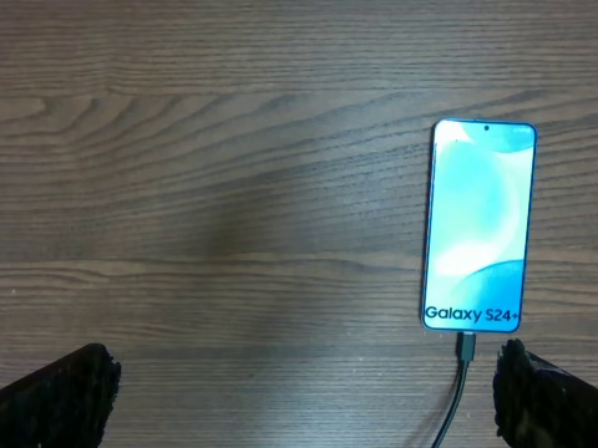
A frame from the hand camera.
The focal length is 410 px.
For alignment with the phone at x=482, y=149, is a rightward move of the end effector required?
yes

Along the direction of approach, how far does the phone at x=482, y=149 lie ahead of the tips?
22 centimetres

